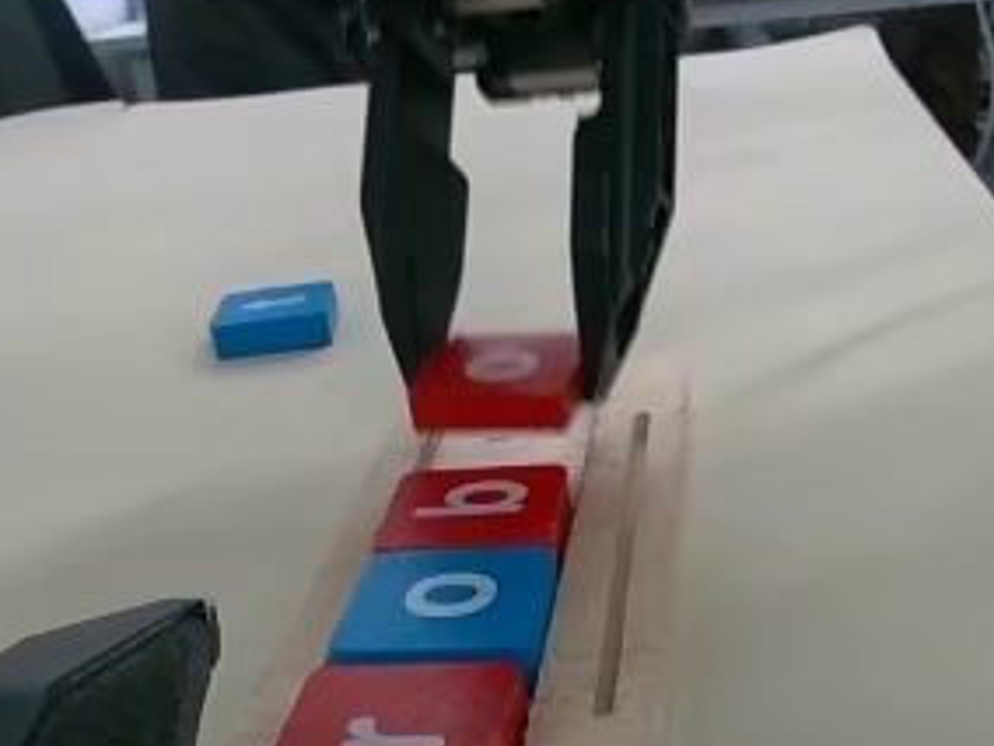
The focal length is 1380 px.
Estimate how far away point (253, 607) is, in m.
0.237
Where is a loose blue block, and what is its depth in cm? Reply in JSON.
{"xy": [278, 320], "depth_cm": 35.5}
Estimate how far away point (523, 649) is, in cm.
19.6
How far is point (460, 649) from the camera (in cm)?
19.6
